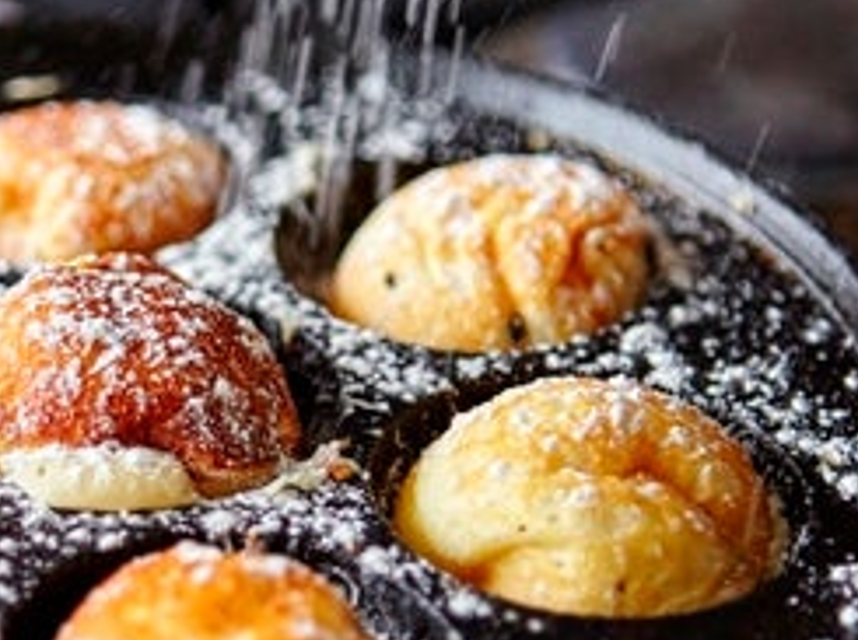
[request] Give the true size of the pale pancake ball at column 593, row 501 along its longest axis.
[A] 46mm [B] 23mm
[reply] A
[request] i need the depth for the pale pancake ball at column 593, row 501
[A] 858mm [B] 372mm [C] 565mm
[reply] B
